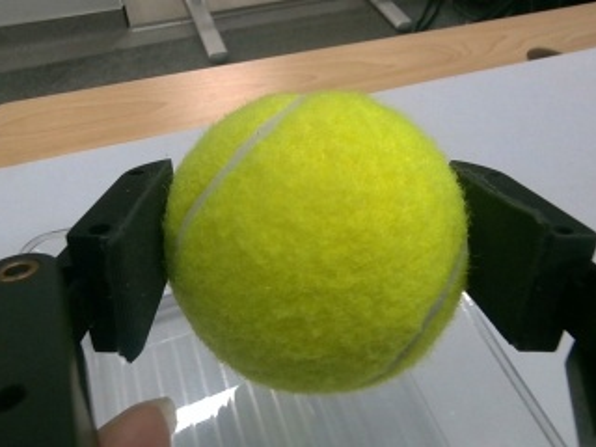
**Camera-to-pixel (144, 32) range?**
155.0 cm

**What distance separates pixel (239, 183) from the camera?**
8.0 cm

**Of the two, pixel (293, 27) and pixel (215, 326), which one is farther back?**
Pixel (293, 27)

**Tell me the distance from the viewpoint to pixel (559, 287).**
8.0 cm

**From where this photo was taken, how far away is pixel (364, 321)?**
7.9 cm

